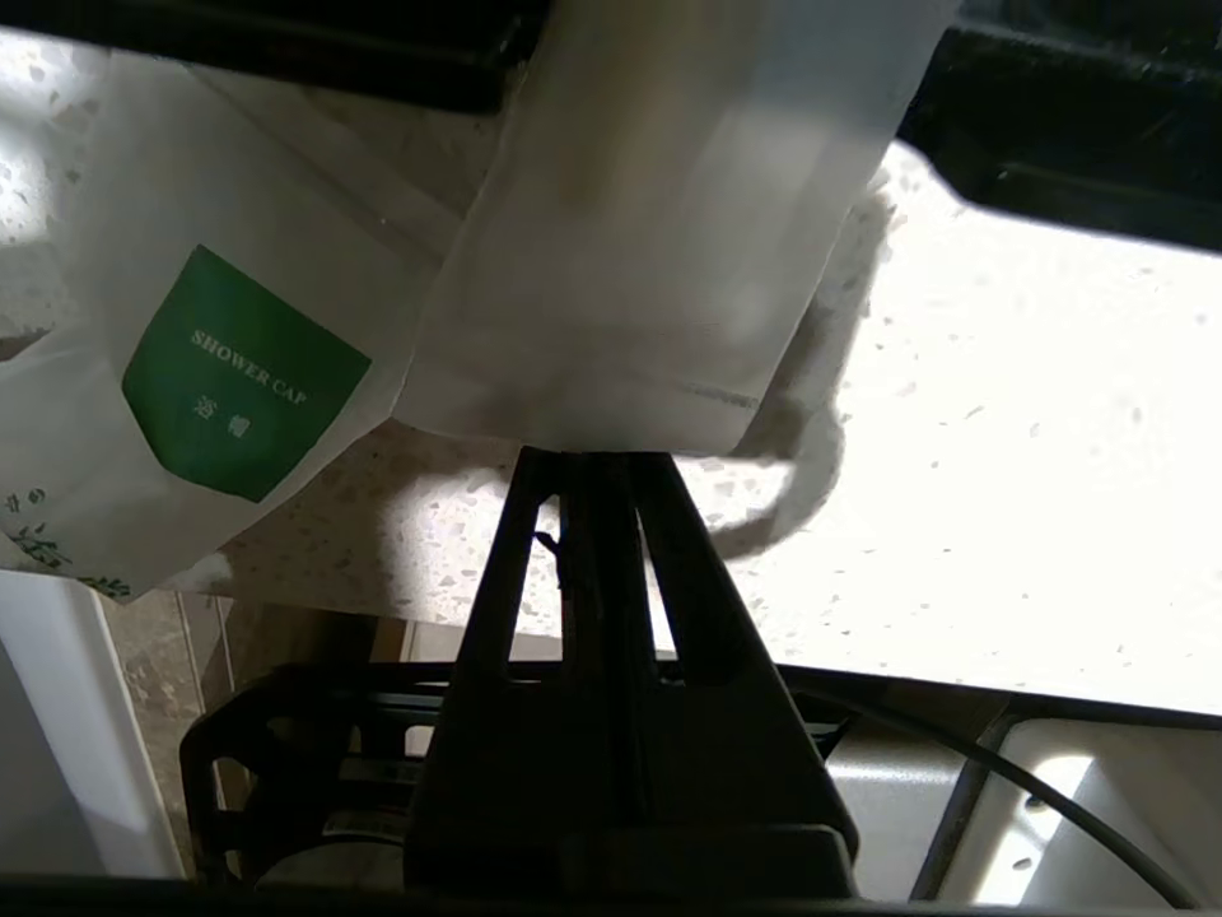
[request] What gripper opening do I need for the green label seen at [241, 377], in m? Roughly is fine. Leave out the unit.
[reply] 0.03
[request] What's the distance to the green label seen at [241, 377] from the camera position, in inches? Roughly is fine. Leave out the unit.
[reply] 5
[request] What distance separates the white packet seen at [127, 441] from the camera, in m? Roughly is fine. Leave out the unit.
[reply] 0.12
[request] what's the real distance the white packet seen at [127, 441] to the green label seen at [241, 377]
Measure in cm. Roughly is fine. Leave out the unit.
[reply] 2
